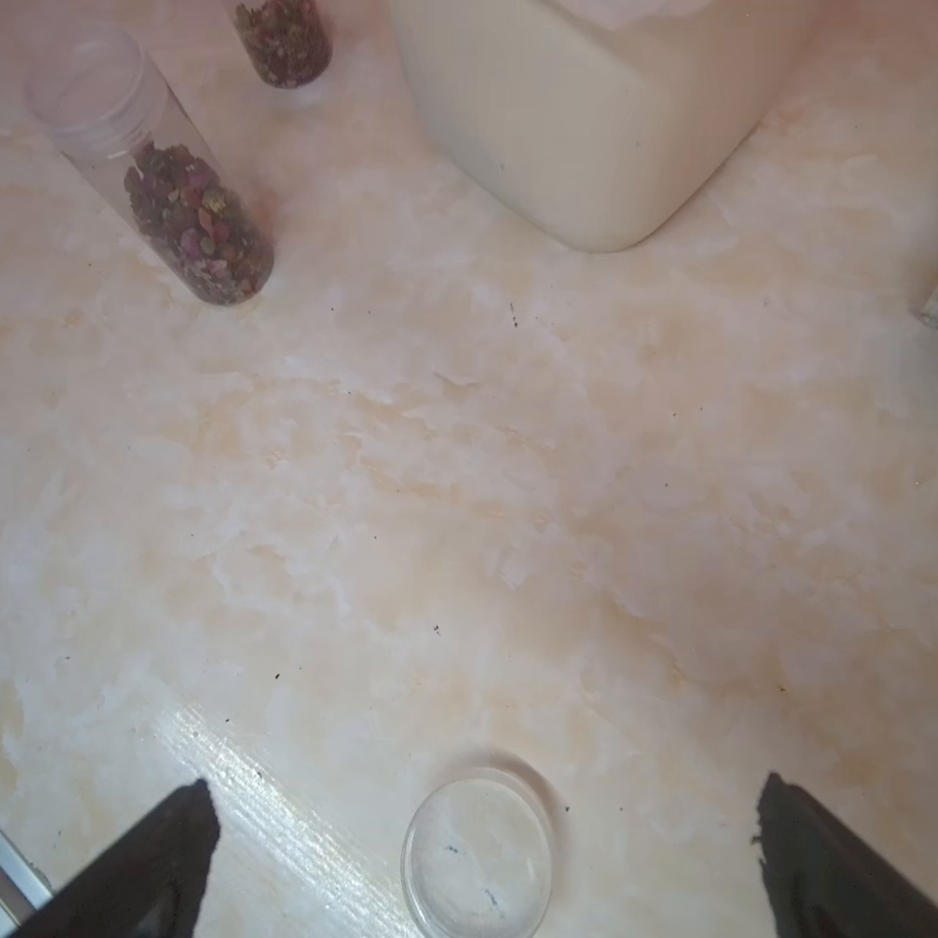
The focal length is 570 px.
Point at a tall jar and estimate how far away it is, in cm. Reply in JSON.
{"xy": [105, 104], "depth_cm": 24.3}
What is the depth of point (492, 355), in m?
0.319
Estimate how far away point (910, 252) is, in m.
0.309
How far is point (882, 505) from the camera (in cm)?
27.5
